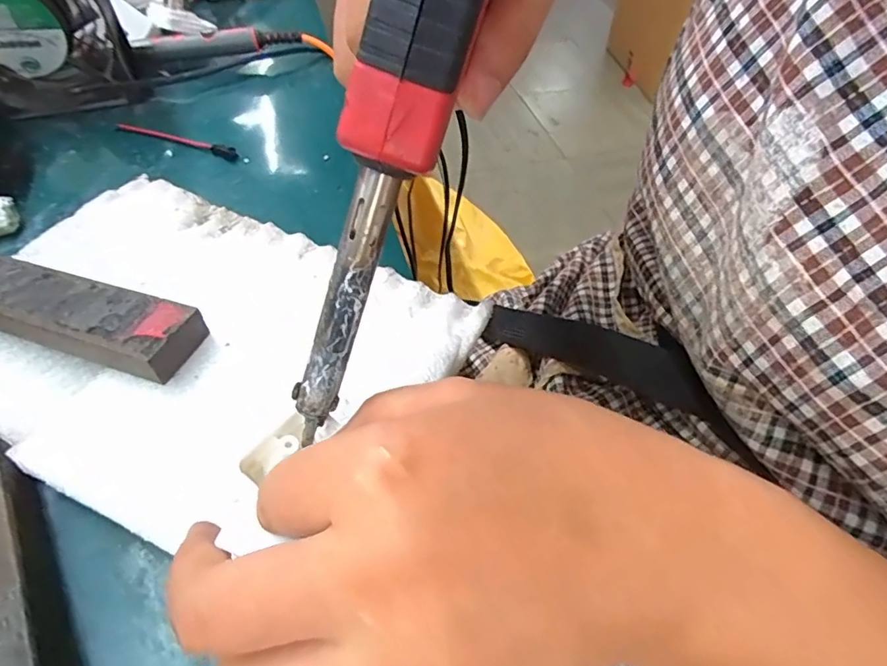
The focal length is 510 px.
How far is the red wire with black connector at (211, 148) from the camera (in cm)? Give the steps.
Edge pixels: (119, 123), (239, 157)
Physical size ≈ 8.9 cm
Apparent size = √((239 - 119)² + (157 - 123)²) = 125 px
Depth = focal length × physical size / apparent size = 510 × 8.9 / 125 = 36.3 cm
